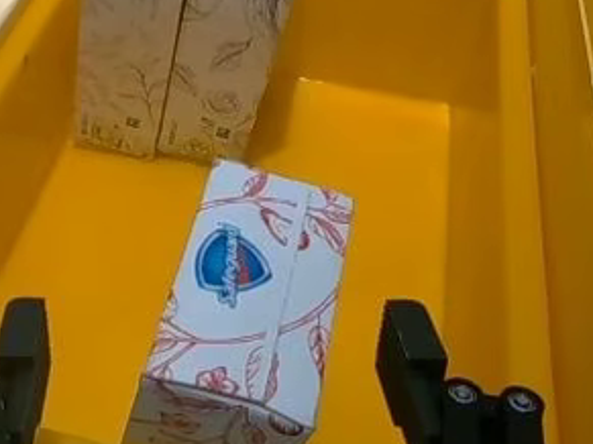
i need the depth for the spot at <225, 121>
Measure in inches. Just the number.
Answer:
12.1
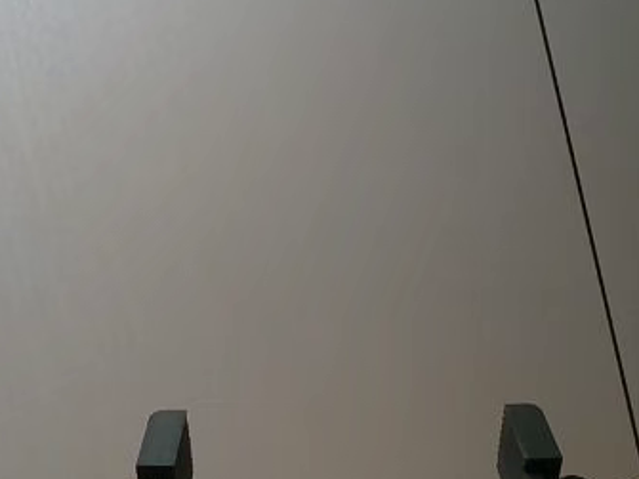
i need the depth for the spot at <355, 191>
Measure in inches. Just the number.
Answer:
20.0
